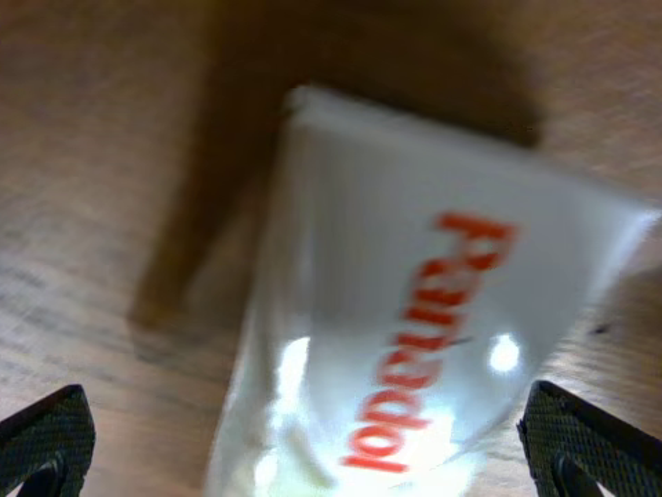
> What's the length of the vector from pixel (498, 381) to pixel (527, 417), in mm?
34 mm
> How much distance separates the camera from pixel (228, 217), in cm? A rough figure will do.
9 cm
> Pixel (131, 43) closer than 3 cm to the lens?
No
